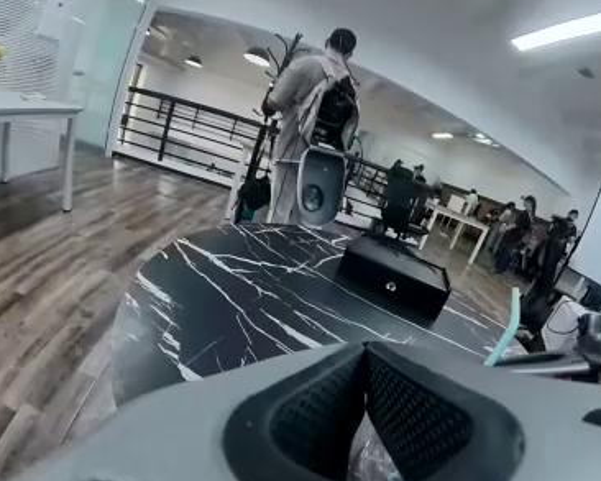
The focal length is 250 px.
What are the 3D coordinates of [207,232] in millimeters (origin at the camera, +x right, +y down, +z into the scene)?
(-209, -17, 563)

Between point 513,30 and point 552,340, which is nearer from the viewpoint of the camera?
point 552,340

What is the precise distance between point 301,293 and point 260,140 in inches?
70.27

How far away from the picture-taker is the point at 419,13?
242.9 centimetres

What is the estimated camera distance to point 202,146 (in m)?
3.721

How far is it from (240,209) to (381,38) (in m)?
2.973

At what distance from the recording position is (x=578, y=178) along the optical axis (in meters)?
3.106

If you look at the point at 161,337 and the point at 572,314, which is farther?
the point at 572,314

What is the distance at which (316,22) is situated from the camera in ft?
8.587

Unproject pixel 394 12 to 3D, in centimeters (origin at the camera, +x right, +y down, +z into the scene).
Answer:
(114.1, -319.7, 247.0)

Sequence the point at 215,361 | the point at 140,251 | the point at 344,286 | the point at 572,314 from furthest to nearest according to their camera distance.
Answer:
the point at 140,251
the point at 572,314
the point at 344,286
the point at 215,361

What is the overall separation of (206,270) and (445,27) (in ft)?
14.280

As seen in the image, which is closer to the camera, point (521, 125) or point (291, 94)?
point (291, 94)

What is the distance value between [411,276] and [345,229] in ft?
10.008

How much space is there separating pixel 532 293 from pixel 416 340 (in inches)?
70.32

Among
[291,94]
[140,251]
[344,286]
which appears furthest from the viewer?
[140,251]

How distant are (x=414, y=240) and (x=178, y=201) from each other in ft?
11.432

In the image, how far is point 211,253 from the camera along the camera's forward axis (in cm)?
48.8

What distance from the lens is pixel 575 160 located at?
297.3 cm

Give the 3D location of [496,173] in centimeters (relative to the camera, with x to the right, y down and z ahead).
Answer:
(425.9, -147.1, 423.0)

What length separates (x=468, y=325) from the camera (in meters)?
0.476

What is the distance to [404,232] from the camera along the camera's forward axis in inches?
117.27

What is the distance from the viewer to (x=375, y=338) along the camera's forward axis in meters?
0.380
